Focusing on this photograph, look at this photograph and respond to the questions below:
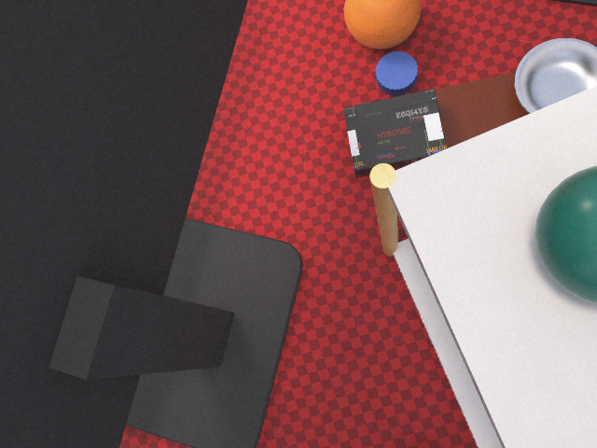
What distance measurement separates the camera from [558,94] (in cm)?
60.3

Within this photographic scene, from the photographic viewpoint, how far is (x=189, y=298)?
619 mm

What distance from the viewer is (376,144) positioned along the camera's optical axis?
1.962ft

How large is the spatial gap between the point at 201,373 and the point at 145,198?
24.8 cm

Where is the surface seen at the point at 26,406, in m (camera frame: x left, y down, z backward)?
(0.153, 0.103, -0.333)

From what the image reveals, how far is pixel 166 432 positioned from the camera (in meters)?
0.595

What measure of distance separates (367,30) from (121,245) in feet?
1.116

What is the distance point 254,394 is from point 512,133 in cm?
36.5

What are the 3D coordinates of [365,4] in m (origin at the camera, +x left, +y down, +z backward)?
(-0.064, -0.212, -0.589)

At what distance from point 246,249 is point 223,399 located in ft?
0.494

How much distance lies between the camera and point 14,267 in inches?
11.66

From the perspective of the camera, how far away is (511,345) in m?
0.321

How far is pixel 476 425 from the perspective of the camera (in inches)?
21.41

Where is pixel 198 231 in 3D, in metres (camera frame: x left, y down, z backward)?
(0.105, 0.008, -0.631)

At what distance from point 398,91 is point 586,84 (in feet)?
0.578

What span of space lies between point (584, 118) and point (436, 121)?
259 millimetres

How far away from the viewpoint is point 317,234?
0.620 metres

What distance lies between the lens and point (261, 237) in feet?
2.031
